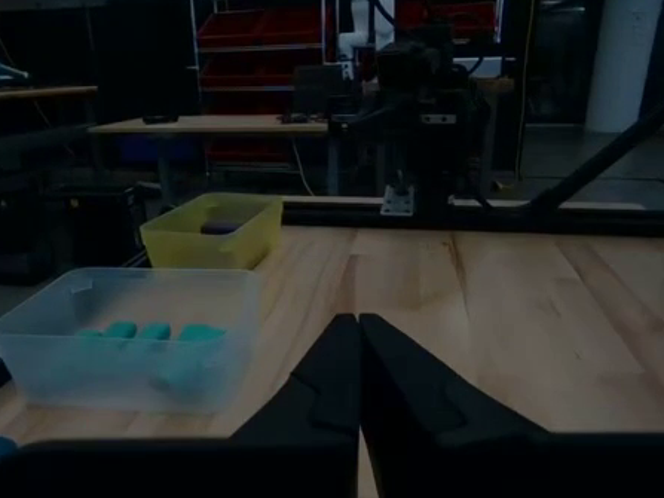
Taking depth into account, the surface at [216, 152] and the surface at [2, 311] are 1.97 m apart.
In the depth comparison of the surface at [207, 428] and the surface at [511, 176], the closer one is the surface at [207, 428].
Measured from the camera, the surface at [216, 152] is 3.80 m away.
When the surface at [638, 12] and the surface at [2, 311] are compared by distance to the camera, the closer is the surface at [2, 311].
